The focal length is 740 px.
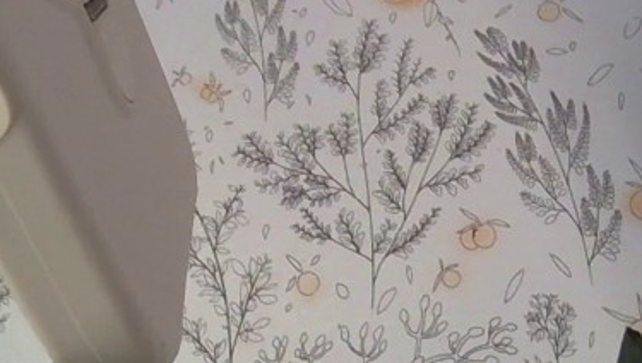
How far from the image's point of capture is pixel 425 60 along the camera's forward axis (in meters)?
0.305

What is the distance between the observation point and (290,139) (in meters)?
0.308

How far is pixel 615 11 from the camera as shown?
11.53 inches

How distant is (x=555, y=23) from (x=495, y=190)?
0.076 m

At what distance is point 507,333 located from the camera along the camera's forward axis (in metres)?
0.268

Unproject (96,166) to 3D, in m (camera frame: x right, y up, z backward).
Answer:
(-0.029, 0.002, -0.098)

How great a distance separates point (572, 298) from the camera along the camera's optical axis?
0.266 meters

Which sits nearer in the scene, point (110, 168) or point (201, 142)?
point (110, 168)

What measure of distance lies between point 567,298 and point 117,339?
8.12 inches

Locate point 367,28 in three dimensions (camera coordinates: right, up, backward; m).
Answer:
(0.020, 0.067, -0.315)

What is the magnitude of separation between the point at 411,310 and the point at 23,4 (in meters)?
0.214

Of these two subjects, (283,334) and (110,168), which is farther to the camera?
(283,334)

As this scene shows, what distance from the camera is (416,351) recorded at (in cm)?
27.3

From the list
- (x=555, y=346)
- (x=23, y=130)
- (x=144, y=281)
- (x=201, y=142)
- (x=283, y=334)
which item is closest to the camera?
(x=23, y=130)

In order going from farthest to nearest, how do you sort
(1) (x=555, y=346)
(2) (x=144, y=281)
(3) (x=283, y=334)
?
(3) (x=283, y=334) → (1) (x=555, y=346) → (2) (x=144, y=281)

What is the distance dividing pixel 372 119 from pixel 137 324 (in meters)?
0.215

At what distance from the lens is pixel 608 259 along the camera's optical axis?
0.267 metres

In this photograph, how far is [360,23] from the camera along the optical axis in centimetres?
31.7

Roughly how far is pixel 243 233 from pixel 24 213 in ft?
0.707

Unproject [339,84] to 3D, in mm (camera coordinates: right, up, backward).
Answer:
(8, 41, -311)

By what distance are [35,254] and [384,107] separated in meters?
0.226

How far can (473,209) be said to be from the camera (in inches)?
11.14

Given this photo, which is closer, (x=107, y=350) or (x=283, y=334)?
(x=107, y=350)
